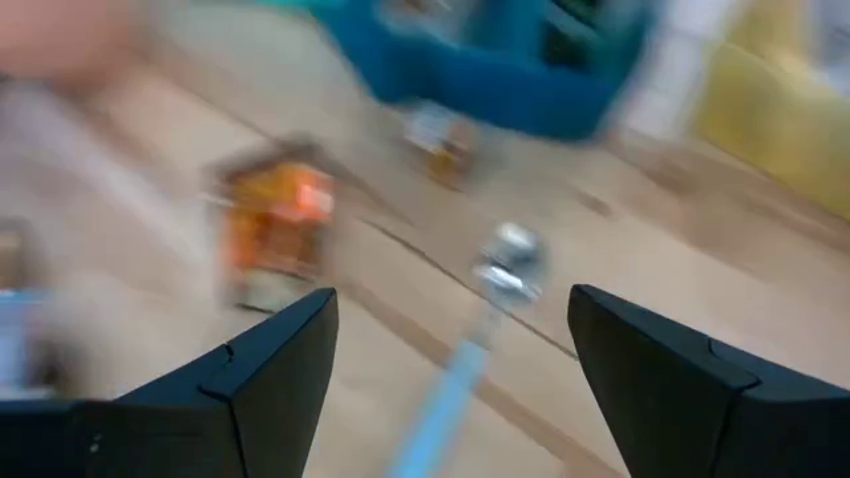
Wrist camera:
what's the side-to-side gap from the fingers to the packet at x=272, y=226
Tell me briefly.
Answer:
Probably 0.100 m left.
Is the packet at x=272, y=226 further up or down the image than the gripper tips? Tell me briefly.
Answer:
The packet at x=272, y=226 is further up in the image.
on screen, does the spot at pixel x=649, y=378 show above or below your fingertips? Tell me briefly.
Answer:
In the photo, the spot at pixel x=649, y=378 is below the fingertips.
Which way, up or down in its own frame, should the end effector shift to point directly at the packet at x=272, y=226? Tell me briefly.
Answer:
It's down.
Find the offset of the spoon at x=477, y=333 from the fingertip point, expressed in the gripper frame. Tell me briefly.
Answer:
Travel 0.018 m right, 0.076 m down and 0.104 m forward.
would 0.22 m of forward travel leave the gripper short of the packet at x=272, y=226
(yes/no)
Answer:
no
